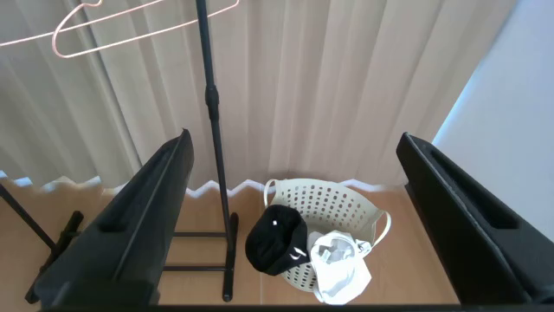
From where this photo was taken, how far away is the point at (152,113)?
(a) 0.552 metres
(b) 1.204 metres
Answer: b
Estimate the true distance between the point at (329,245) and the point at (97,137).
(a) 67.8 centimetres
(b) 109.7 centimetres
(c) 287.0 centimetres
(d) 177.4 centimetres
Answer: b
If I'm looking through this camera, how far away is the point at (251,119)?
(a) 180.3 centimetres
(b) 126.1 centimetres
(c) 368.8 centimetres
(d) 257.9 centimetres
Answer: b
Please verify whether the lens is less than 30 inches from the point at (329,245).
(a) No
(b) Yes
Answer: a
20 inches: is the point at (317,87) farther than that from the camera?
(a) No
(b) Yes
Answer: b
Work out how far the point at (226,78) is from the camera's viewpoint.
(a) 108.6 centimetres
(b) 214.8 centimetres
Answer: a
